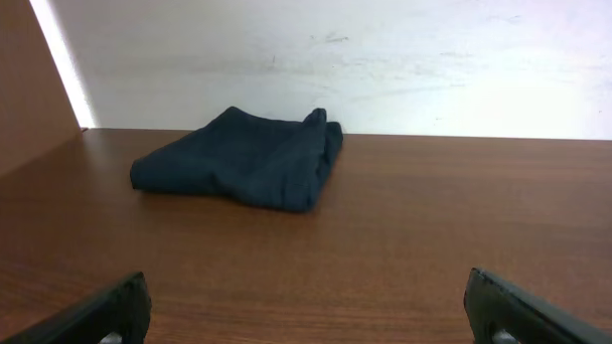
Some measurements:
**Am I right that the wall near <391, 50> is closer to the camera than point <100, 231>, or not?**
no

